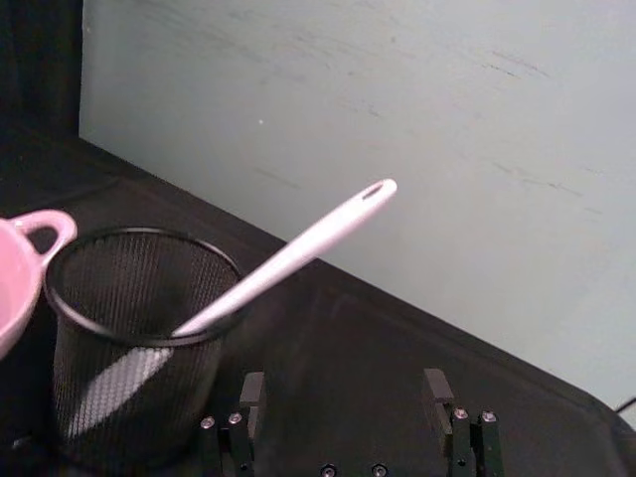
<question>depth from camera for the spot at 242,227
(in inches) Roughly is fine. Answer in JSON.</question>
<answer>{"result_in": 18}</answer>
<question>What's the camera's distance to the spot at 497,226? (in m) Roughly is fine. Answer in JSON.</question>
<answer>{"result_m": 0.69}</answer>
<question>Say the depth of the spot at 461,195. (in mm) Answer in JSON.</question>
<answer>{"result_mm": 691}</answer>
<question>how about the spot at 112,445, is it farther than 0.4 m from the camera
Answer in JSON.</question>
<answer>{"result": false}</answer>
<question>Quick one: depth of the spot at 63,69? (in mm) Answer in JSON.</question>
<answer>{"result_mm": 790}</answer>
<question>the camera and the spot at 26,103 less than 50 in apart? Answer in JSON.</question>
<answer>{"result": true}</answer>
